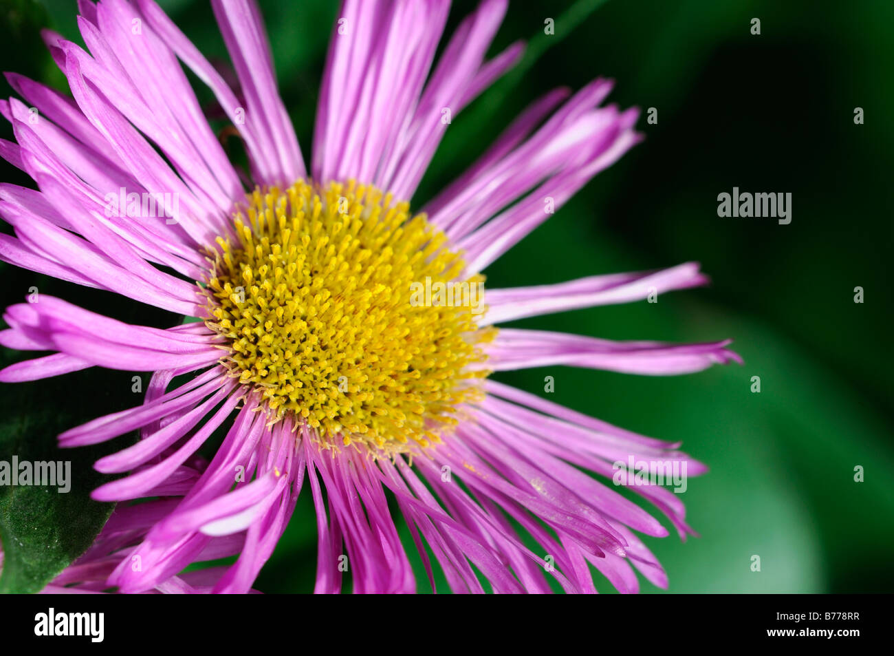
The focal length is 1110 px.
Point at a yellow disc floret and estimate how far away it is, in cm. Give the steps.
Location: (347, 315)
Opposite edges: (234, 221), (456, 406)
Size in pixels = √((456 - 234)² + (406 - 221)²) = 289 px
Real size ≈ 1.4 cm
Distance = focal length × real size / size in pixels = 1110 × 1.4 / 289 = 5.4 cm
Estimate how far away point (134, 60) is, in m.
0.05
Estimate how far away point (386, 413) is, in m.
0.05
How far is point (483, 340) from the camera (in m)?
0.06
